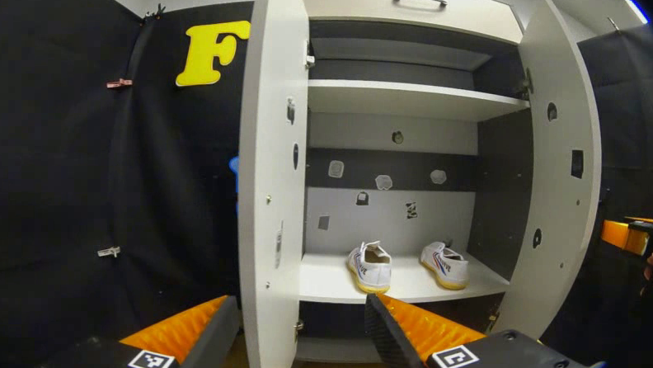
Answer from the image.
Of the handle at 420,0 and the spot at 411,135, nearest the camera position is the handle at 420,0.
The vector from the spot at 490,285 to the handle at 420,0 has a length of 708 mm.
Of the spot at 115,300 and the spot at 256,156, the one in front from the camera's view is the spot at 256,156.
The depth of the spot at 143,158 is 823 mm.
